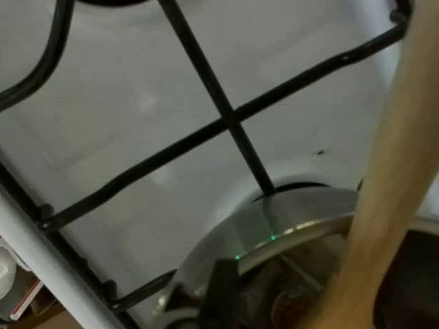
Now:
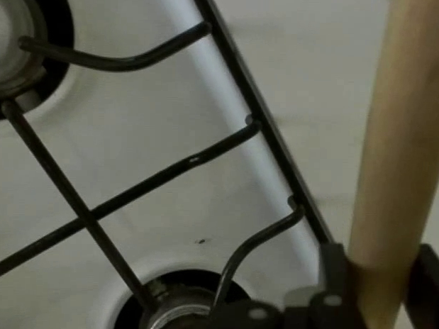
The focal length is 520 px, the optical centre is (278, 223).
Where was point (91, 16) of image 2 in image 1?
out of view
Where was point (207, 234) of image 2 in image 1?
[326, 145]
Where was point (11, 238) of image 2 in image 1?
[131, 141]
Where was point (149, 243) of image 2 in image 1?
[267, 152]
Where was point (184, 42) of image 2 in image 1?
out of view
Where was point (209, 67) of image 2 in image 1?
out of view
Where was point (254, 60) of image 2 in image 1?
out of view
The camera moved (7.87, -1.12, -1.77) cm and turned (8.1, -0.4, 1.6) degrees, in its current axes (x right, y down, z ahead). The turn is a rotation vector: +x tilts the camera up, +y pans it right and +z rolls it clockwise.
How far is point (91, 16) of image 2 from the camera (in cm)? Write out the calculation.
Same point in image 1: out of view, so can't triangulate
Depth by eye ≈ 28.6 cm
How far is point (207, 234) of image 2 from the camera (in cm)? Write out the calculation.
Same point in image 1: (326, 145)
Lens distortion: small
With the camera's turn undone = (326, 145) rotated by (-8.1, 0.4, -1.6) degrees = (328, 218)
Parallax in x = 328 - 207 = 121 px
Pixels from centre = 328 - 278 = 50 px
Depth = (focal length * move right - pixels from centre * move ahead) / parallax = (520 * 7.87 - 50 * (-1.77)) / 121 = (4092.4 - (-88.5)) / 121 = 4180.9 / 121 = 34.6 cm
